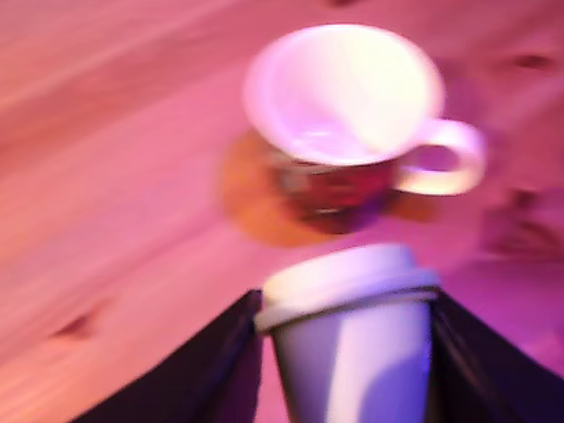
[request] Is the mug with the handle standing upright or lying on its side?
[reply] Standing upright
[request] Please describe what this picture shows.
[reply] A blurry view from above shows a white object with a rimmed top between dark gripper fingers, near a mug with a white interior and a handle on a wooden surface under pinkish light.
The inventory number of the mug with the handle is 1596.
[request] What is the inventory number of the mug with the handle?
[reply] 1596
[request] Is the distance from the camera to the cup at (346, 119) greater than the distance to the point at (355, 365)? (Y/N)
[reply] Y.
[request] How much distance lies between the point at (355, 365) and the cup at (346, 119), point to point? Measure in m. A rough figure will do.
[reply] 0.25 m.
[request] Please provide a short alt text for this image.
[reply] A gripper at a white, rimmed object beside a mug on a wooden surface.
